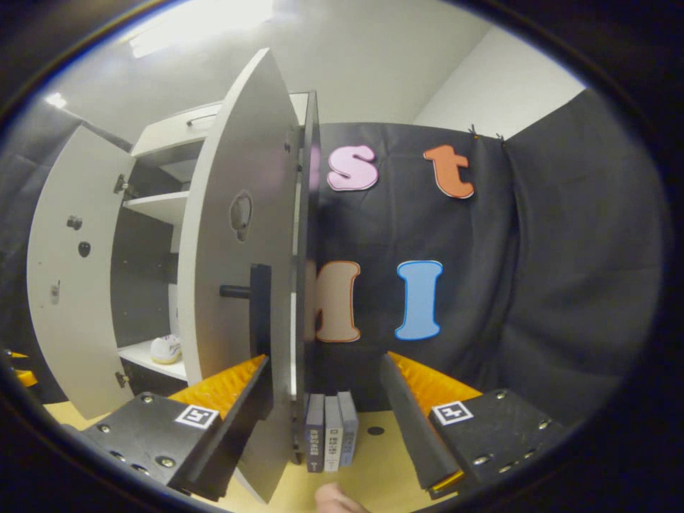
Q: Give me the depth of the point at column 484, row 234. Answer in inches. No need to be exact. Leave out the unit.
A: 29
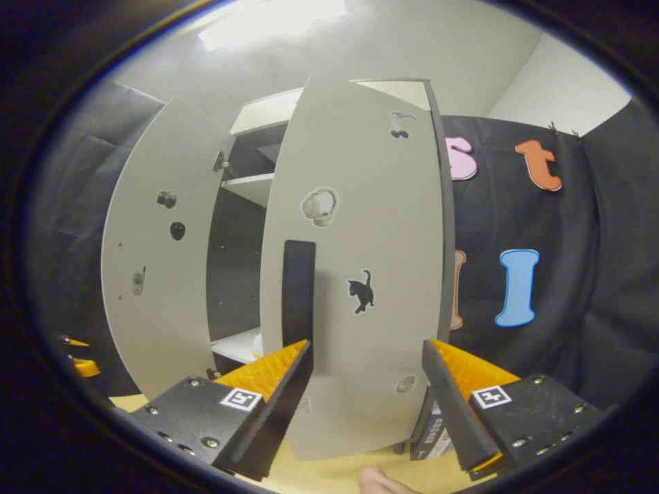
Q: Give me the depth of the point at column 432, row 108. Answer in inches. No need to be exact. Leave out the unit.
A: 14
